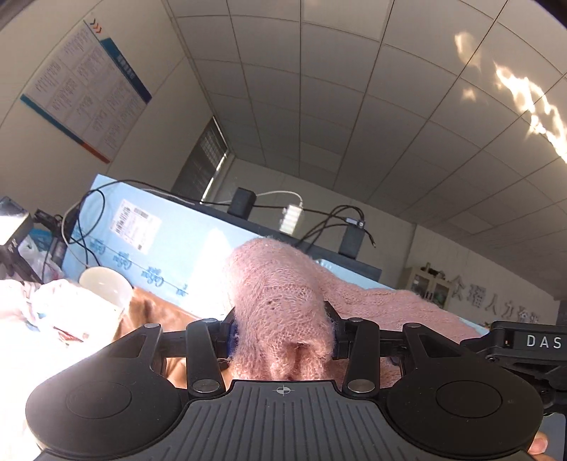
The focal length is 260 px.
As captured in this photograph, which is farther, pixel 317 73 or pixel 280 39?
pixel 317 73

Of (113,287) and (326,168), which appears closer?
(113,287)

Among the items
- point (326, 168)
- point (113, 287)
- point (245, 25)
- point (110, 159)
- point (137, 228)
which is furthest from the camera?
point (326, 168)

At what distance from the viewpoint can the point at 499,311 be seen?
3793mm

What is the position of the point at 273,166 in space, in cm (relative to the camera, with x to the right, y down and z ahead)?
(-19.8, -136.0, 451.6)

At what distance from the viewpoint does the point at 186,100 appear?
2.685 meters

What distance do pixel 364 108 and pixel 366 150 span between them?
76.0 centimetres

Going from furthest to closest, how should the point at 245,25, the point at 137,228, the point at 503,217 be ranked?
1. the point at 503,217
2. the point at 245,25
3. the point at 137,228

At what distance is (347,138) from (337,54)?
1227 millimetres

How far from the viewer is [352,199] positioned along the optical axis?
175.40 inches

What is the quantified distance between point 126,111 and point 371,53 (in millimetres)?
2141

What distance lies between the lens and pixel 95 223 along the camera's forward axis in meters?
0.493

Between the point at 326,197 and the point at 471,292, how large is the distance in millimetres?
3244

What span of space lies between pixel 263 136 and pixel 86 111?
2539 millimetres

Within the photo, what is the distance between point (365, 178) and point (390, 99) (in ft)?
5.602

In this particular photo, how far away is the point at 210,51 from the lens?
208.5 cm

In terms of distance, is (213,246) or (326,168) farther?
(326,168)

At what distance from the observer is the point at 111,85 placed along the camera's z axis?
154.4cm

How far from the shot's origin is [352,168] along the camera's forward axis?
11.407 ft

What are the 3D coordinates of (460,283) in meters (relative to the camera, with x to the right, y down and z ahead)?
(3.169, 0.709, 3.970)

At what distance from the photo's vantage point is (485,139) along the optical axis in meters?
1.737

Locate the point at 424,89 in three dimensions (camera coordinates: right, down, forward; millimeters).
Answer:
(1128, -1247, 1647)

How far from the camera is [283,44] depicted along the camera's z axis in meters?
1.780
